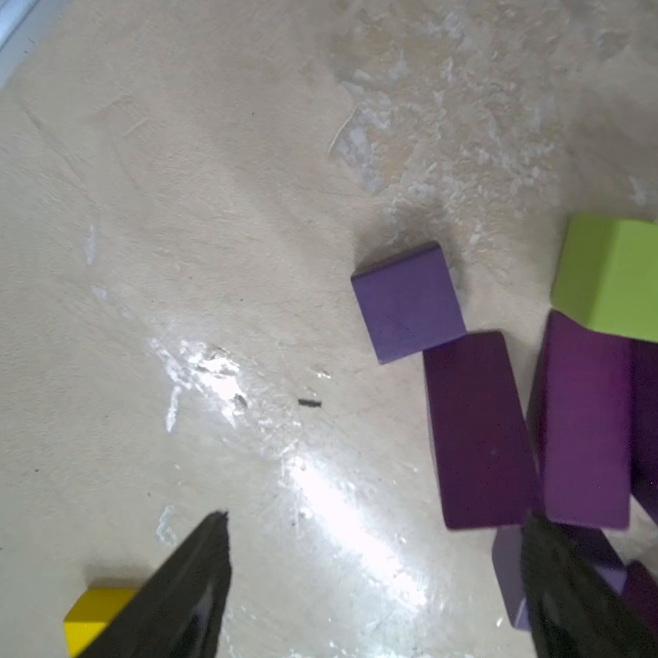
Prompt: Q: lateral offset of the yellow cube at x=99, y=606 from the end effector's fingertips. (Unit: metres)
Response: For the yellow cube at x=99, y=606: 0.112 metres left.

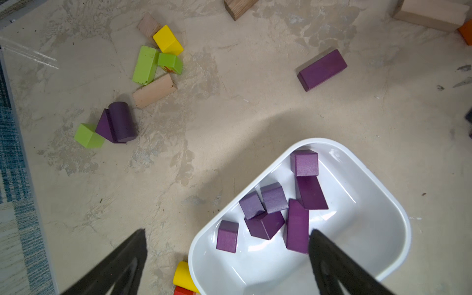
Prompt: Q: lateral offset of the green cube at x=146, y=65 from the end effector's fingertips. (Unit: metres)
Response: For the green cube at x=146, y=65: 0.137 metres left.

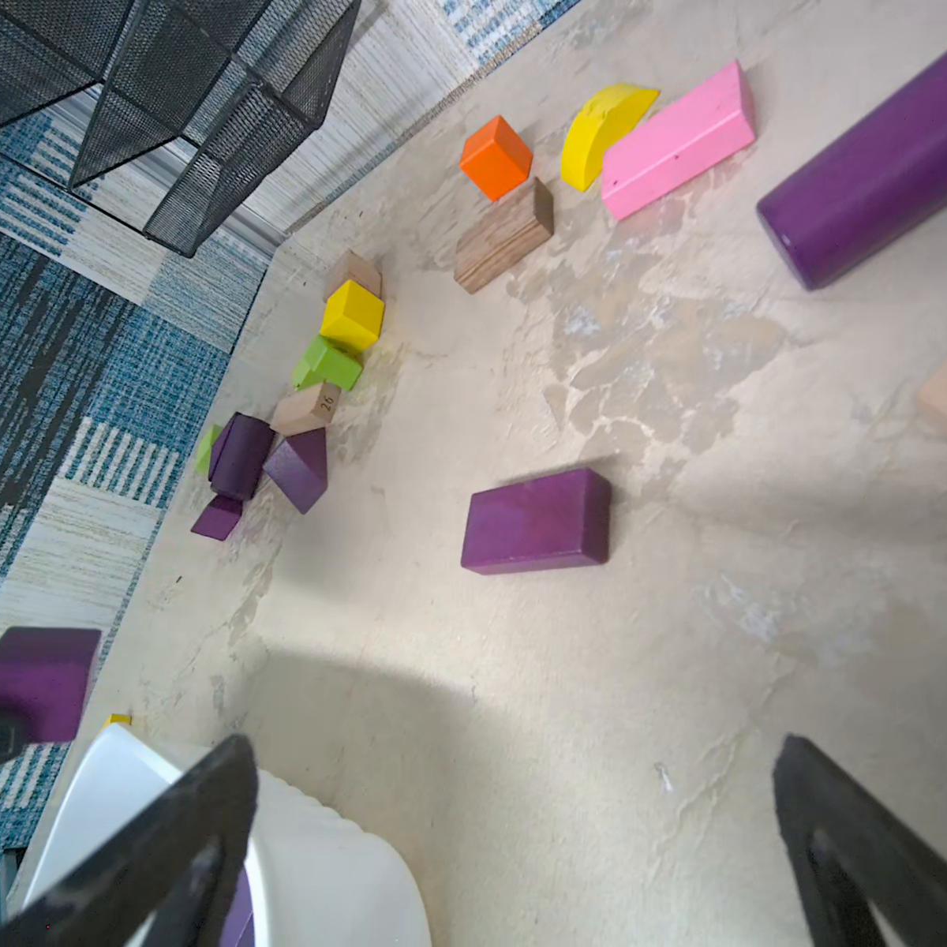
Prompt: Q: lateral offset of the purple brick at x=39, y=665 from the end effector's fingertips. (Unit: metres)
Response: For the purple brick at x=39, y=665: 0.170 metres left.

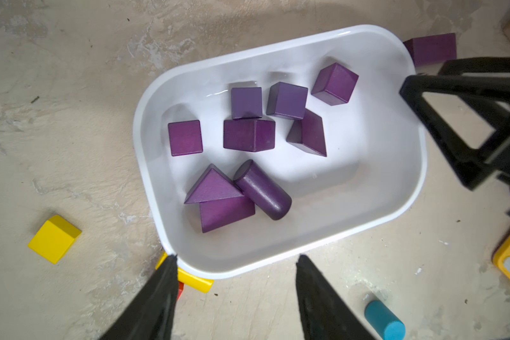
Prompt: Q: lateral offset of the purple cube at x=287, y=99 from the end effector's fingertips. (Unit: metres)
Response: For the purple cube at x=287, y=99: 0.048 metres right.

